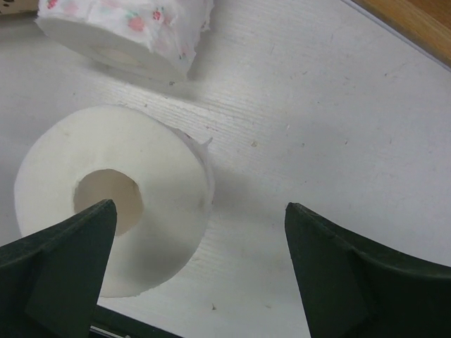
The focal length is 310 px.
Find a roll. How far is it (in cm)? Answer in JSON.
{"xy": [111, 155], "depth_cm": 16.9}
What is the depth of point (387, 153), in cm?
27.0
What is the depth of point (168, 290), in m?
0.29
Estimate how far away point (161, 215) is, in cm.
16.8
